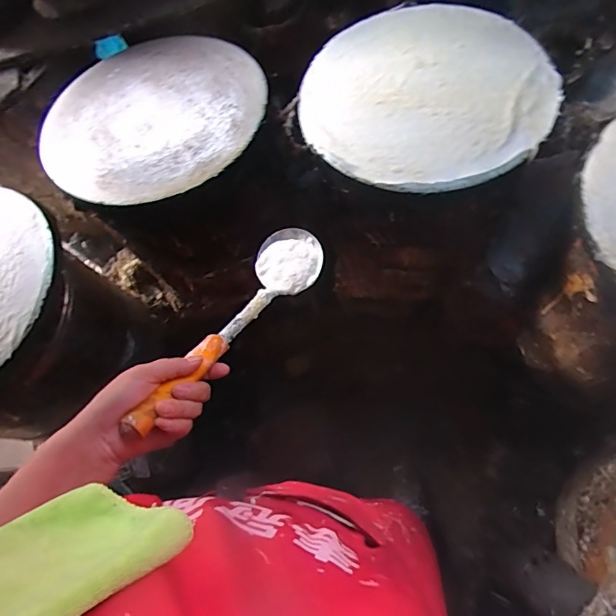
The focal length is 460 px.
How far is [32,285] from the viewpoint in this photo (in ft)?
2.155

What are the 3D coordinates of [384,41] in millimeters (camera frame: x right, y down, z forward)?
(125, -434, 723)

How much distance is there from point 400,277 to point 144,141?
52.8cm

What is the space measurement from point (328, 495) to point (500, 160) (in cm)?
48.5

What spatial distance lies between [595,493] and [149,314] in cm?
97.6

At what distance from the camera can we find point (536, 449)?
1.156 metres

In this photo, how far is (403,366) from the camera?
4.324 ft

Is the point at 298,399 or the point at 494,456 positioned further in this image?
the point at 298,399

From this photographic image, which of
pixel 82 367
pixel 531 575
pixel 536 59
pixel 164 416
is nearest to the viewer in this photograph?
pixel 164 416

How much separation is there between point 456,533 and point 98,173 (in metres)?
1.203

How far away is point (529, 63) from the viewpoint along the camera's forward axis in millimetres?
664

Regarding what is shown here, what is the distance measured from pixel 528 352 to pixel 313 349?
65.1cm

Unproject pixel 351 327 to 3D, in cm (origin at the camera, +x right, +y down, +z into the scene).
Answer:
(12.7, 5.6, 132.9)

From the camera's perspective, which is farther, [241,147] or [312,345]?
[312,345]

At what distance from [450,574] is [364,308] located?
728 millimetres

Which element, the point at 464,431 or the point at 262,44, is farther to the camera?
the point at 464,431

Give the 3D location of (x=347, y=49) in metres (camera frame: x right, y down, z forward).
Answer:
(0.066, -0.426, 0.733)

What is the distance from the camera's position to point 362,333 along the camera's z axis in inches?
52.32

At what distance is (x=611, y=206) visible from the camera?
0.552 m

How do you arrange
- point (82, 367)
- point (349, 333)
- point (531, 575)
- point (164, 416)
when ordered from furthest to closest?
point (349, 333) > point (531, 575) > point (82, 367) > point (164, 416)

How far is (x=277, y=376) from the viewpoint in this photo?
1360 millimetres

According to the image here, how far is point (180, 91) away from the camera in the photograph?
741mm

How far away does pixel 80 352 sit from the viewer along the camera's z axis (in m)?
0.775
